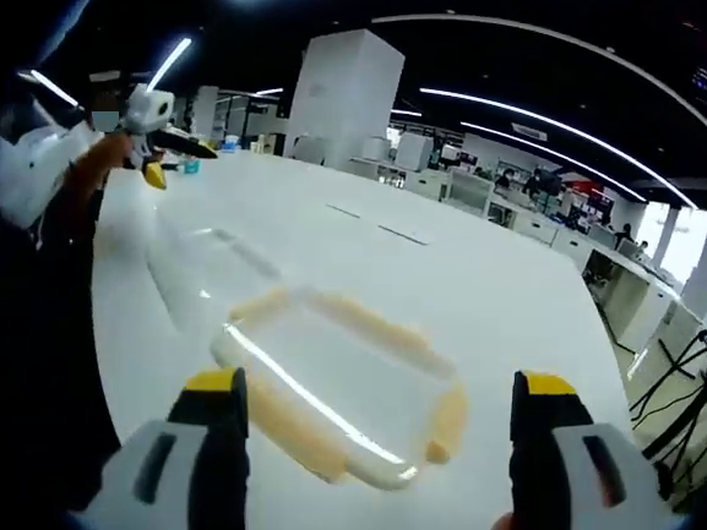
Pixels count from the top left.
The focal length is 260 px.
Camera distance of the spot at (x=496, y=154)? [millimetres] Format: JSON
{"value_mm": 4684}
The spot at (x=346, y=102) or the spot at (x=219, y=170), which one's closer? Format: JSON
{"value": "spot at (x=219, y=170)"}
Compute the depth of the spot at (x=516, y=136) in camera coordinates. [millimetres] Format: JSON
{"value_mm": 4360}
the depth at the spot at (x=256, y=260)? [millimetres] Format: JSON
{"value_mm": 347}
